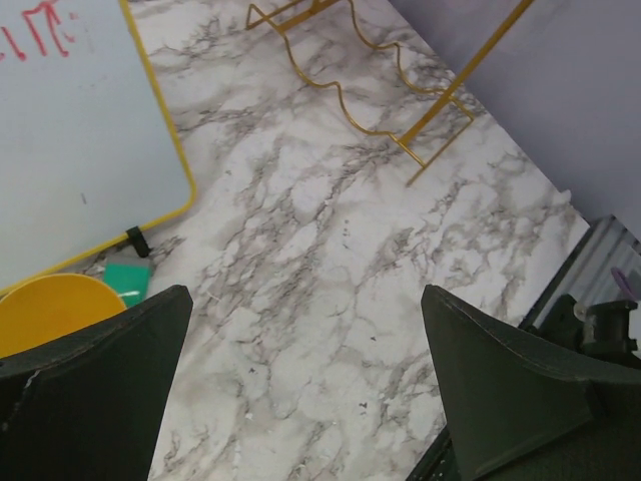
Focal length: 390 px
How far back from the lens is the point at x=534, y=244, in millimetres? 629 mm.
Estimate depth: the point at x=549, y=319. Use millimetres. 583 mm.
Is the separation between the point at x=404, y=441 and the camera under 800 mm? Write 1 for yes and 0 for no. 1
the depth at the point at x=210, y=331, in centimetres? 43.3 cm.
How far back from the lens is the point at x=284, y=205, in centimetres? 51.1 cm.
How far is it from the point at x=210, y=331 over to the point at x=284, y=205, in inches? 7.1 in.
